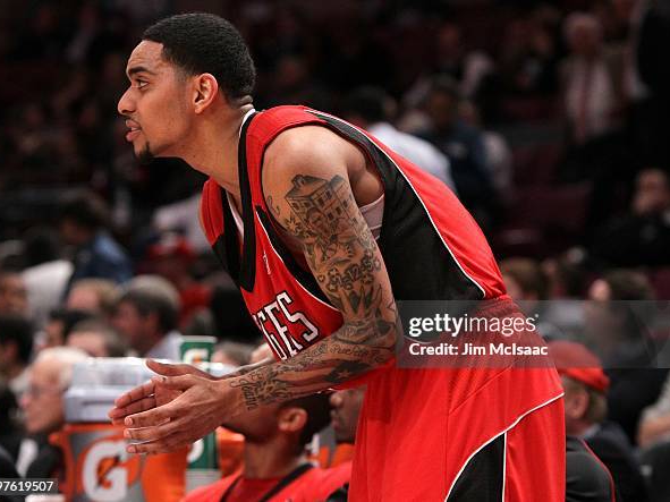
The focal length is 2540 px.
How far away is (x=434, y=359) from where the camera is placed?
18.1 feet

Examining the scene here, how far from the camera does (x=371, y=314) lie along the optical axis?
17.1ft

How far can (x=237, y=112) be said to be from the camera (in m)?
5.65

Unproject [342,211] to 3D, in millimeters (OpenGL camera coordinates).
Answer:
(16, 80, -5145)

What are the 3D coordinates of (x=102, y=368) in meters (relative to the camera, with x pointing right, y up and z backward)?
(-0.72, -0.37, -7.90)

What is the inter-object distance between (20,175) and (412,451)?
19.4 meters

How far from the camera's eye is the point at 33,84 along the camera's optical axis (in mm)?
29138

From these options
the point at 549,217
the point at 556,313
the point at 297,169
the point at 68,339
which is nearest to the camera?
the point at 297,169

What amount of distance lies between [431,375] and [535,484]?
33cm

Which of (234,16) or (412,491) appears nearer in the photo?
(412,491)

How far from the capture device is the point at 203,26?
5.59 m

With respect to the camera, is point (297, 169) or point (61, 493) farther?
point (61, 493)

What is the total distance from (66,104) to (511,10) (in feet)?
17.6

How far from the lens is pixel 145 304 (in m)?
13.5

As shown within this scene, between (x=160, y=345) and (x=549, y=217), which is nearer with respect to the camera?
(x=160, y=345)

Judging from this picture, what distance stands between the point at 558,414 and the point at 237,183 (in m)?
0.88

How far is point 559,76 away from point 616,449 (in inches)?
498

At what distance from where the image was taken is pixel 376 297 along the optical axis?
5.19 metres

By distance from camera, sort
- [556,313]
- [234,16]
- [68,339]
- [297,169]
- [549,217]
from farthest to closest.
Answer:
1. [234,16]
2. [549,217]
3. [68,339]
4. [556,313]
5. [297,169]

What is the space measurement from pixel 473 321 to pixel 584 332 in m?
2.09

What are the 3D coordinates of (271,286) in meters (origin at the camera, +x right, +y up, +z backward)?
(-0.14, -0.08, -5.62)

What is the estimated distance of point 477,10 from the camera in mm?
24204

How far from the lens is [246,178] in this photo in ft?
17.9
